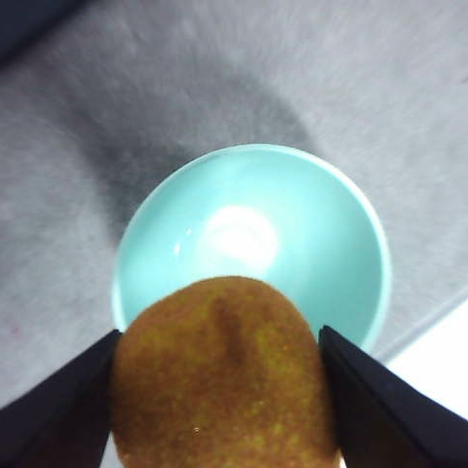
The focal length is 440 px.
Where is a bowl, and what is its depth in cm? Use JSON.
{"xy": [244, 235], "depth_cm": 23.9}
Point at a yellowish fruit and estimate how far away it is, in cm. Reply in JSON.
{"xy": [221, 375], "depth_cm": 9.2}
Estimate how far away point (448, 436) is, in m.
0.07
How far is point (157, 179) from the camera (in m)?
0.23
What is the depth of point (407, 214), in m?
0.25
